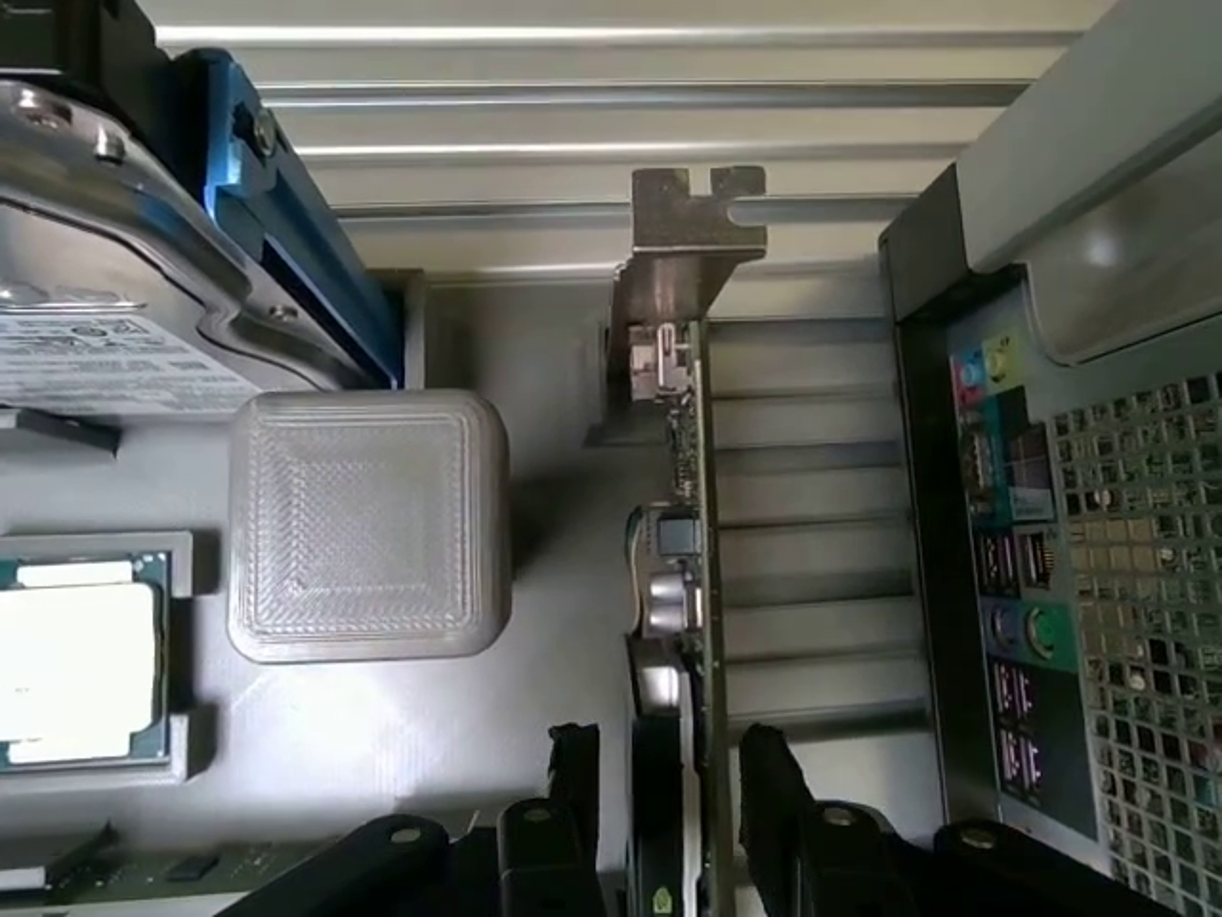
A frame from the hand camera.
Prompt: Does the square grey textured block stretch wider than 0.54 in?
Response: yes

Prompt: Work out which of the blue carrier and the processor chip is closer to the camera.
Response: the blue carrier

